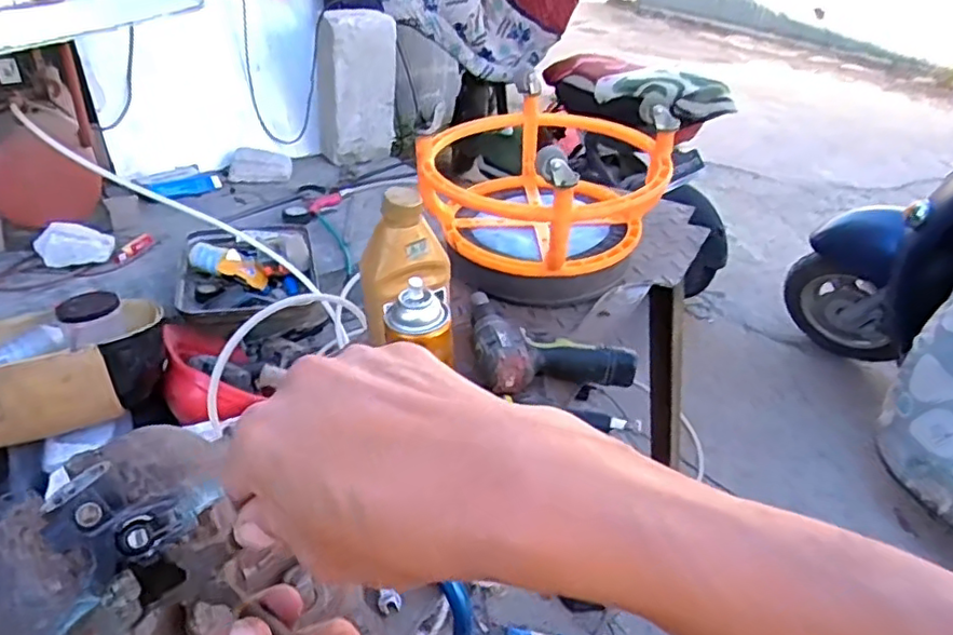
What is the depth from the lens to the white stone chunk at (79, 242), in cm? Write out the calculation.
Edge pixels: (33, 245), (116, 245)
True span parallel to the image plane ≈ 18.8 cm
Apparent span = 116 - 33 = 83 px
Focal length ≈ 660 px
Distance = focal length * true span / apparent span = 660 * 18.8 / 83 = 149.5 cm
